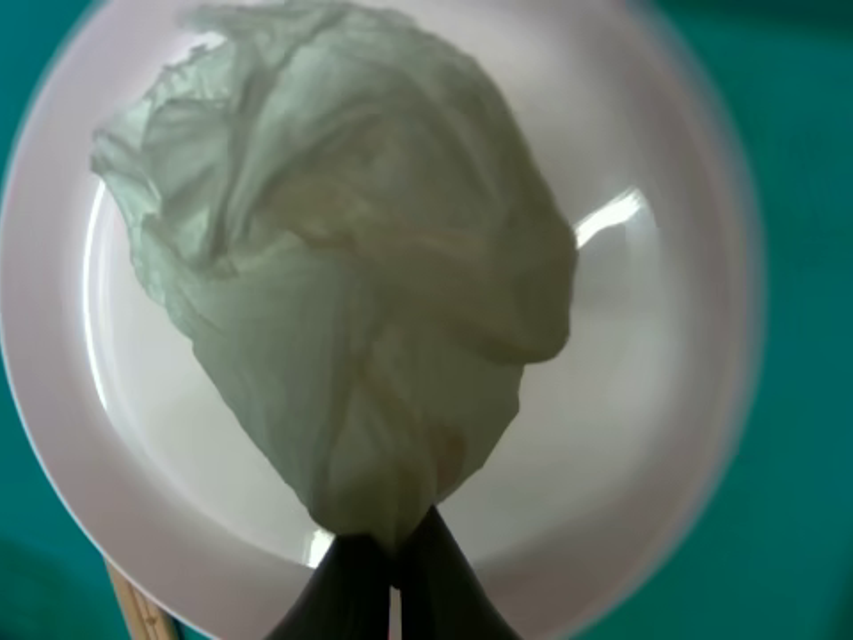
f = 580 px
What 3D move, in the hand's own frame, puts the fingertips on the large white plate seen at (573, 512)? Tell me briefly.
Go 4.2 centimetres right, 2.6 centimetres down and 3.2 centimetres forward.
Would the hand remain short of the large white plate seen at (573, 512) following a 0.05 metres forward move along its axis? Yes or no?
no
